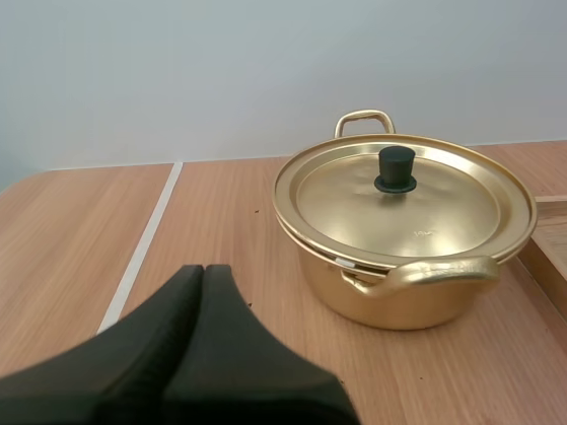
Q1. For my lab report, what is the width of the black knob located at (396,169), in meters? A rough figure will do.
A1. Best guess: 0.02 m.

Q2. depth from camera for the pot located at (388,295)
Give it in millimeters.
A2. 214 mm or so.

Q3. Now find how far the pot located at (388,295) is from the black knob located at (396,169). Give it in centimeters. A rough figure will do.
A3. Around 9 cm.

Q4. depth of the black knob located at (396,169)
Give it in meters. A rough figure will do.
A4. Around 0.26 m.

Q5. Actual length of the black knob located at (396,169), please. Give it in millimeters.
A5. Around 33 mm, longest side.

